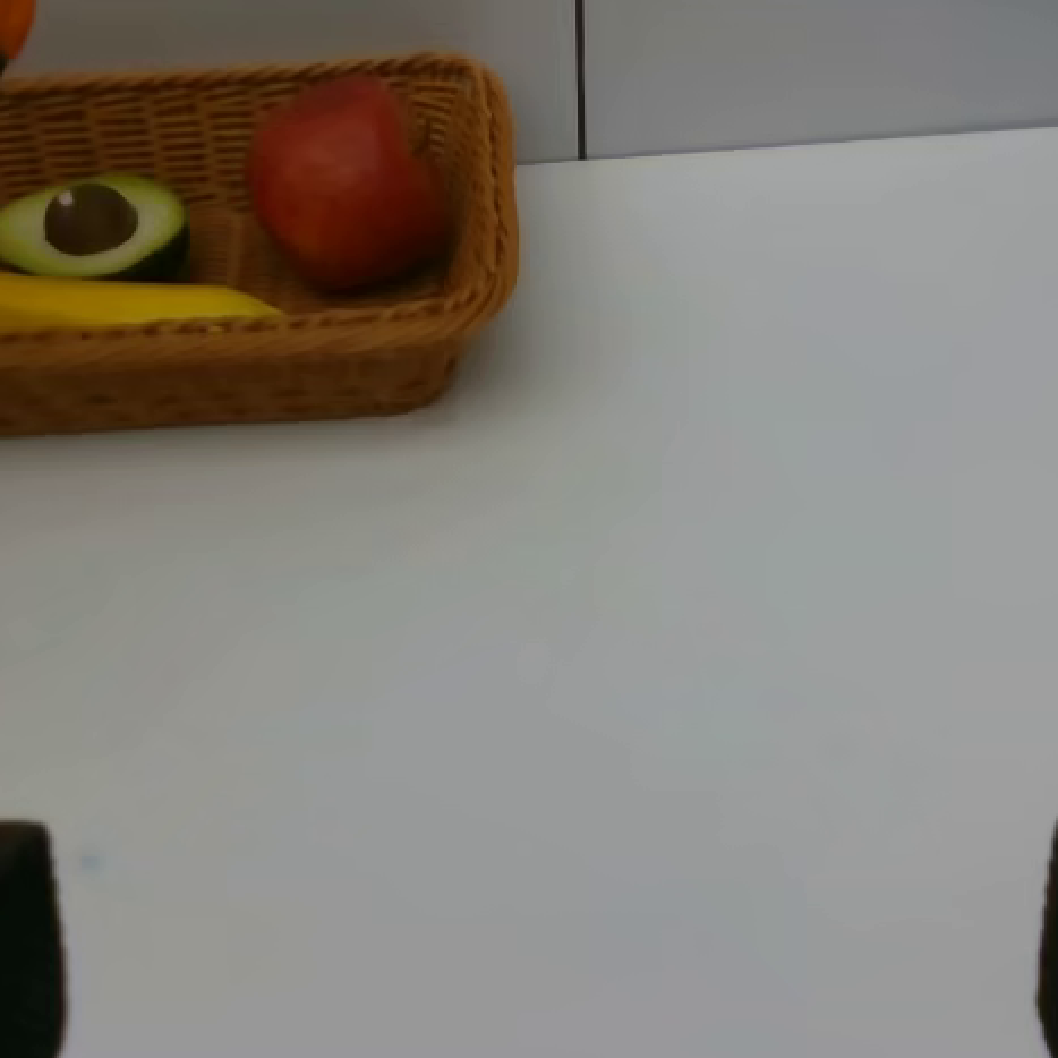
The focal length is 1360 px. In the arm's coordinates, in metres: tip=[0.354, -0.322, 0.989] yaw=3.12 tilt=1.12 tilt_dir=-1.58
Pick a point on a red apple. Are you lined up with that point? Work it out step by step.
Red apple: pixel (352, 202)
Going straight down, the gripper lands: below the image
Offset right in the image ≈ -0.069 m
Offset up in the image ≈ 0.398 m
Image right, in the arm's axes = (cos(yaw), sin(yaw)) = (cos(3.12), sin(3.12)) = (-1.000, 0.022)
Image up, in the arm's axes = (-sin(yaw), cos(yaw)) = (-0.022, -1.000)
Move = offset right · image right + offset up · image up = -0.069 · (-1.000, 0.022) + 0.398 · (-0.022, -1.000) = (0.060, -0.400) m
New position = tip + move = (0.354, -0.322) + (0.060, -0.400) = (0.414, -0.722) m
Length of the move = √(0.060² + (-0.400)²) = 0.404 m
Lined up (within 0.02 m)? 0.404 ≥ 0.02, so no
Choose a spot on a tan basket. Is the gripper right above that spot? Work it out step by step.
Tan basket: pixel (363, 354)
Going straight down, the gripper lands: below the image
Offset right in the image ≈ -0.060 m
Offset up in the image ≈ 0.317 m
Image right, in the arm's axes = (cos(yaw), sin(yaw)) = (cos(3.12), sin(3.12)) = (-1.000, 0.022)
Image up, in the arm's axes = (-sin(yaw), cos(yaw)) = (-0.022, -1.000)
Move = offset right · image right + offset up · image up = -0.060 · (-1.000, 0.022) + 0.317 · (-0.022, -1.000) = (0.053, -0.318) m
New position = tip + move = (0.354, -0.322) + (0.053, -0.318) = (0.407, -0.640) m
Length of the move = √(0.053² + (-0.318)²) = 0.322 m
Lined up (within 0.02 m)? 0.322 ≥ 0.02, so no
